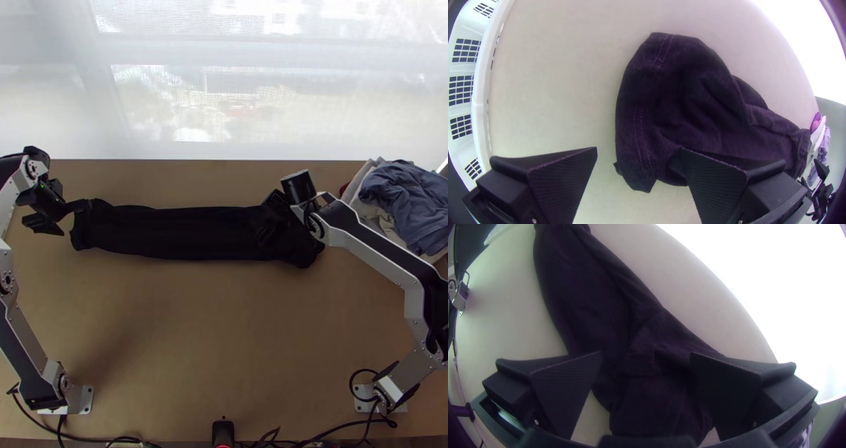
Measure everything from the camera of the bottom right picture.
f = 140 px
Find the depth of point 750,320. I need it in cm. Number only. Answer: 27.5
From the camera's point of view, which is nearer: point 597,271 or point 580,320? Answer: point 580,320
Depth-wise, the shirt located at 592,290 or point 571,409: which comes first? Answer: point 571,409
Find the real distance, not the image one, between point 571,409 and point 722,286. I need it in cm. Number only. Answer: 34.9
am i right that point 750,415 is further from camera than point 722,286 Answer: No
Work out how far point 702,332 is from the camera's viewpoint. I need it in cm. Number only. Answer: 23.8
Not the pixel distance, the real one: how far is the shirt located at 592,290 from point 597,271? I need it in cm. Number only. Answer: 4.2
